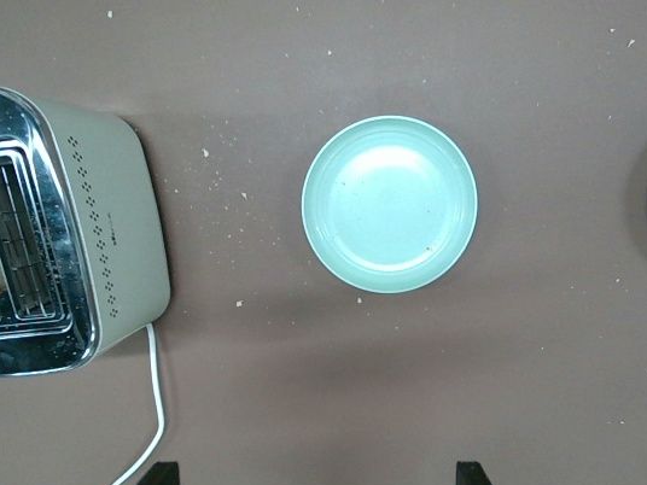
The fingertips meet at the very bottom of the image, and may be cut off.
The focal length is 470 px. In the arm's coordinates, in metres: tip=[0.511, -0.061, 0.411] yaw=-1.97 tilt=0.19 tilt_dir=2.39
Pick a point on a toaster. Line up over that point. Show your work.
Toaster: pixel (57, 192)
Spot straight below the gripper: (363, 253)
Offset right in the picture ≈ -0.247 m
Offset up in the picture ≈ 0.087 m
Picture right, in the arm's axes = (cos(yaw), sin(yaw)) = (cos(-1.97), sin(-1.97)) = (-0.389, -0.921)
Picture up, in the arm's axes = (-sin(yaw), cos(yaw)) = (0.921, -0.389)
Move = offset right × picture right + offset up × picture up = -0.247 × (-0.389, -0.921) + 0.087 × (0.921, -0.389) = (0.176, 0.194) m
Goal = tip + move = (0.511, -0.061) + (0.176, 0.194) = (0.687, 0.133) m
Distance to move = √(0.176² + 0.194²) = 0.262 m
Lined up already (within 0.02 m)? 0.262 ≥ 0.02, so no
